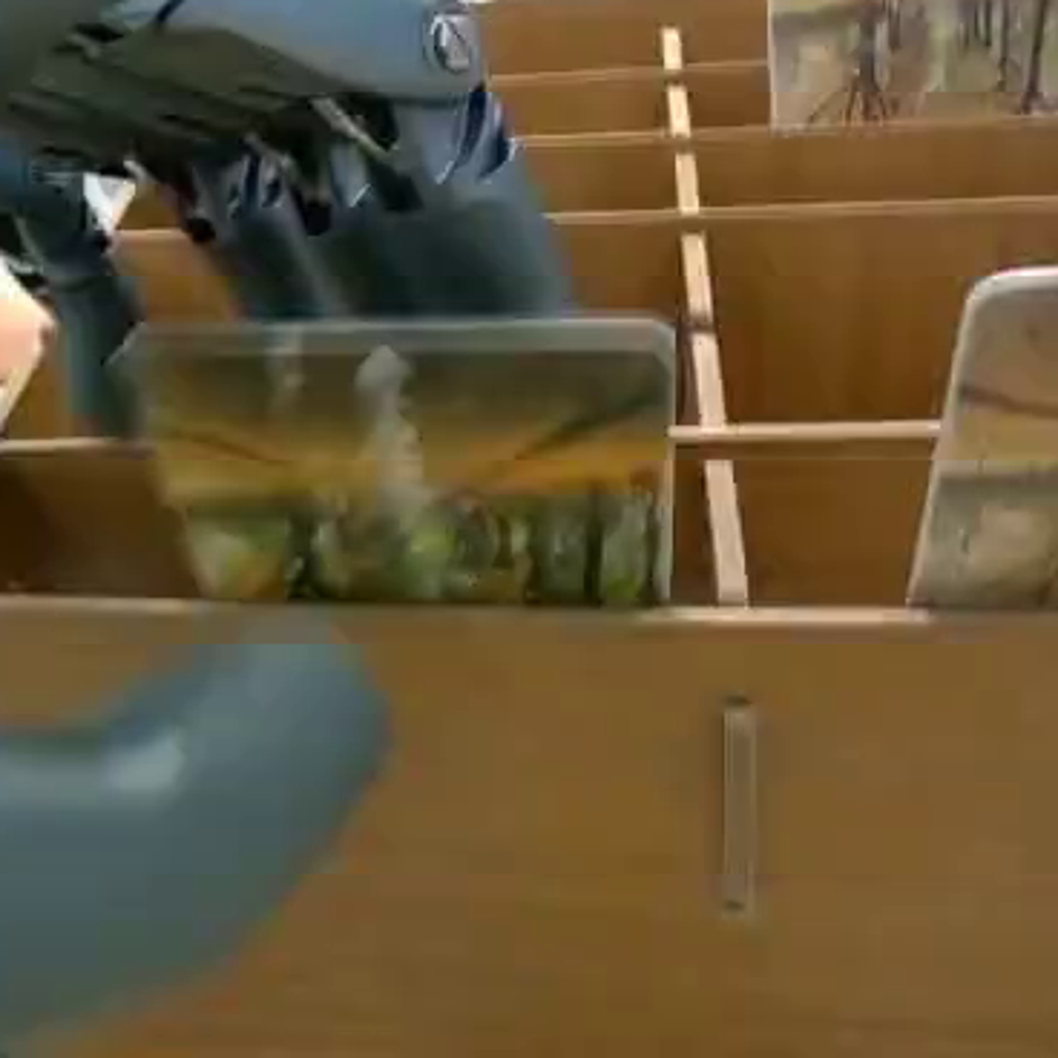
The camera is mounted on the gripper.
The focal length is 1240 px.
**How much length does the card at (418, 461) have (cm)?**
5.5 cm

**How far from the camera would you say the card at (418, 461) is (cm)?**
12.9 cm

